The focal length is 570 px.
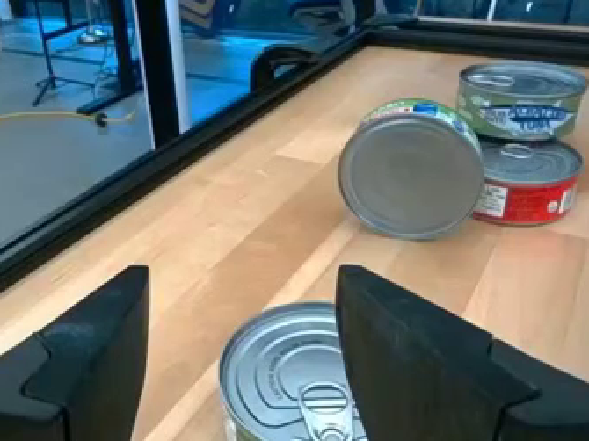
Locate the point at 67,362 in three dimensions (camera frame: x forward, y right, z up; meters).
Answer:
(0.062, -0.026, -0.016)

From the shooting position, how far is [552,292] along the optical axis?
13.58 inches

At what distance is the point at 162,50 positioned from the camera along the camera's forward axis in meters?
2.04

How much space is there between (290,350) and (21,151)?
109.02 inches

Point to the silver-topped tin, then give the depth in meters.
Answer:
(306, 406), 0.232 meters

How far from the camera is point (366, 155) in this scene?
1.187ft

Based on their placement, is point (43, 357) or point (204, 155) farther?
point (204, 155)

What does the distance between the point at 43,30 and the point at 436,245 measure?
168.74 inches

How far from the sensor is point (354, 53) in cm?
74.5

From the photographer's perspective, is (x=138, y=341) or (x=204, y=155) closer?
(x=138, y=341)

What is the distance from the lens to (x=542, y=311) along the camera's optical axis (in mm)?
332

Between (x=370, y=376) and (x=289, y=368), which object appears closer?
(x=370, y=376)

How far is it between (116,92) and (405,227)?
3.18 m

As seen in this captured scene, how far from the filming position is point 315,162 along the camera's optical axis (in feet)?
1.59

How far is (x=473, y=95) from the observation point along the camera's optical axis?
0.44 metres

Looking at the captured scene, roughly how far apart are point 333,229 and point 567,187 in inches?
5.87

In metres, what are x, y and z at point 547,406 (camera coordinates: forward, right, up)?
(0.063, 0.025, -0.018)

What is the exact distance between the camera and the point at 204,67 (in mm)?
3482
